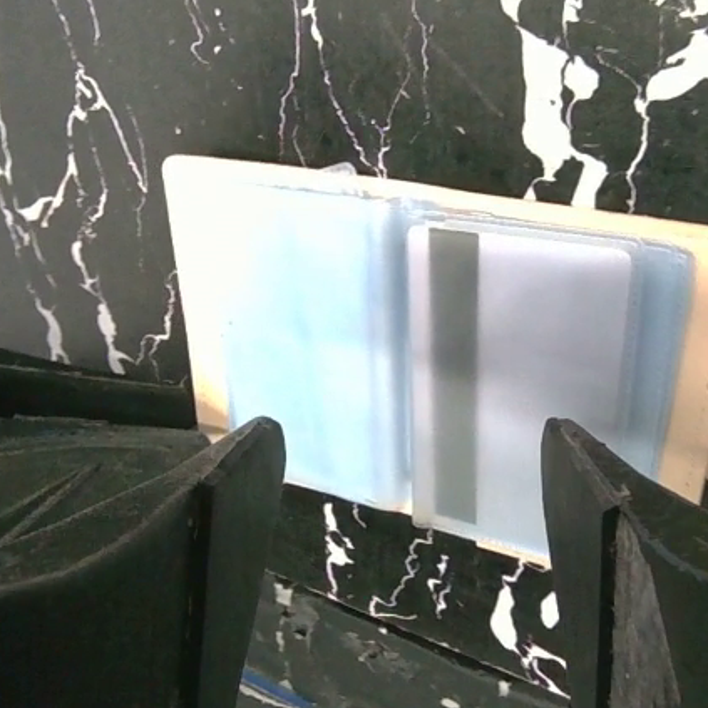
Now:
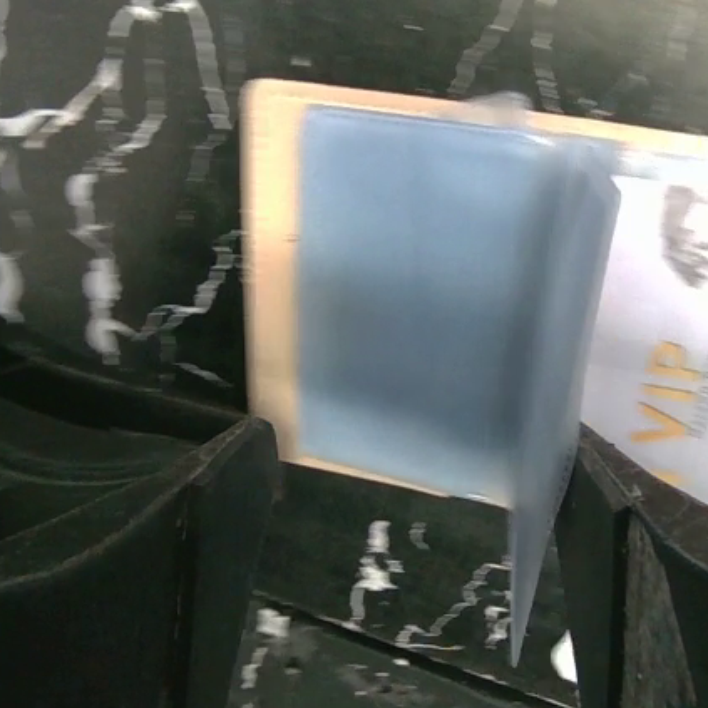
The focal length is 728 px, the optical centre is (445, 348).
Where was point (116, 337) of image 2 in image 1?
[124, 363]
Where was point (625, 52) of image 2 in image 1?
[386, 73]
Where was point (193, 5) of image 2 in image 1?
[104, 103]
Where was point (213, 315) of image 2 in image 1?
[172, 341]
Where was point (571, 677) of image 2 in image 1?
[517, 651]
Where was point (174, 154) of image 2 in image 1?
[121, 217]
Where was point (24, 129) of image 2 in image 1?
[37, 214]
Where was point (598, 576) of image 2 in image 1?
on the gripper
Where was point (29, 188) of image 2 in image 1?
[47, 257]
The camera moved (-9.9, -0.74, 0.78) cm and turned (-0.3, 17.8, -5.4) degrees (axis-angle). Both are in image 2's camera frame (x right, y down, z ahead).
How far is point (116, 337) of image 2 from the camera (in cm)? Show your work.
In image 1: (124, 363)
Lens distortion: small
Corrected for the turn = (124, 363) rotated by (0.3, -17.8, 5.4) degrees = (-201, 313)
Shift in x = -201 − 116 = -317 px
Pixels from centre = -201 − 445 = -646 px
Depth = (focal length × move right − pixels from centre × move ahead) / shift = (728 × (-9.9) − (-646) × 0.78) / (-317) = (-7207.2 − (-503.88)) / (-317) = -6703.32 / (-317) = 21.1 cm
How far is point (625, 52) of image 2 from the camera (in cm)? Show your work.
In image 1: (386, 73)
Lens distortion: small
Corrected for the turn = (386, 73) rotated by (0.3, -17.8, 5.4) degrees = (174, 33)
Shift in x = 174 − 625 = -451 px
Pixels from centre = 174 − 445 = -271 px
Depth = (focal length × move right − pixels from centre × move ahead) / shift = (728 × (-9.9) − (-271) × 0.78) / (-451) = (-7207.2 − (-211.38)) / (-451) = -6995.82 / (-451) = 15.5 cm
